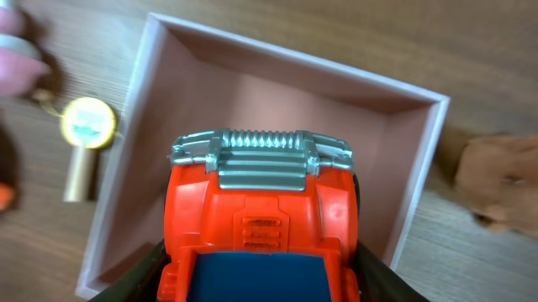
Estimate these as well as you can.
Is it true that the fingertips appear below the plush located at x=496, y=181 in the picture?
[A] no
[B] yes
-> [B] yes
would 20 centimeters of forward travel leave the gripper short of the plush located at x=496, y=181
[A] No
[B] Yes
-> [A] No
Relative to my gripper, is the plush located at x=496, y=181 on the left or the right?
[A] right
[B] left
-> [A] right
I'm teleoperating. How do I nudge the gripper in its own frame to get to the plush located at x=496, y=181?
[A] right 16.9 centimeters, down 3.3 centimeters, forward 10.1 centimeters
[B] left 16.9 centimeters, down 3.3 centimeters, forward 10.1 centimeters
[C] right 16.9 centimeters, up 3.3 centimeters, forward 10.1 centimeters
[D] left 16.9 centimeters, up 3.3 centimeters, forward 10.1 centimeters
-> [A] right 16.9 centimeters, down 3.3 centimeters, forward 10.1 centimeters
